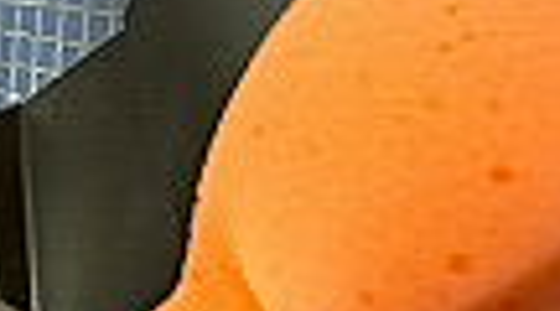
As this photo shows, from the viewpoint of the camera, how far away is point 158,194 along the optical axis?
0.31 meters

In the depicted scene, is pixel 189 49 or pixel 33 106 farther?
pixel 33 106

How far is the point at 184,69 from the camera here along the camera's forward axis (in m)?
0.27

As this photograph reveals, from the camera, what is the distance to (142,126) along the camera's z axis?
32.3cm

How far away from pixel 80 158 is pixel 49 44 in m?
0.43

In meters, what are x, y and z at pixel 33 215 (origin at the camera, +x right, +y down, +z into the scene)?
(-0.213, 0.052, 0.379)

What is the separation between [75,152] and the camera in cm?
36.0

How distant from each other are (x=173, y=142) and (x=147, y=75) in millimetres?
49

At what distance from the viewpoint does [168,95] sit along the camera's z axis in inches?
10.84

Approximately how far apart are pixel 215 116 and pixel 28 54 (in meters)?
0.61

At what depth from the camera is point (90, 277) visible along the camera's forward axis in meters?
0.34

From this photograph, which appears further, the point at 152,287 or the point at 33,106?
the point at 33,106

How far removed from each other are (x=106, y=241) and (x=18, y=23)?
566 millimetres

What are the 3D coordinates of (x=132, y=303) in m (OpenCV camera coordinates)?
(-0.106, 0.106, 0.316)

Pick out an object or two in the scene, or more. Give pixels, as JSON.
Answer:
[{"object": "sponge", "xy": [458, 137]}]

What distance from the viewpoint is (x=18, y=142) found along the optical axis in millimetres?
399

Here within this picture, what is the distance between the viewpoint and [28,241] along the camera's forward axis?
14.79 inches
